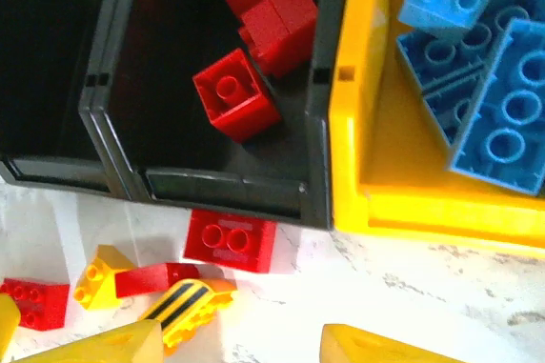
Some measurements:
Prompt: With the red lego seen at <40, 299> as the reference, is the yellow bin seen at <395, 190> to its left or right in the image?
Response: Right.

Prompt: The red lego seen at <40, 299> doesn't move. Which direction in the frame, up or down, does the yellow bin seen at <395, 190> have to travel to reach it?
Response: Down.

Prompt: Depth check: is the yellow bin seen at <395, 190> closer to or farther from the camera than the red lego seen at <40, 299> is? Answer closer or farther.
Response: Closer.

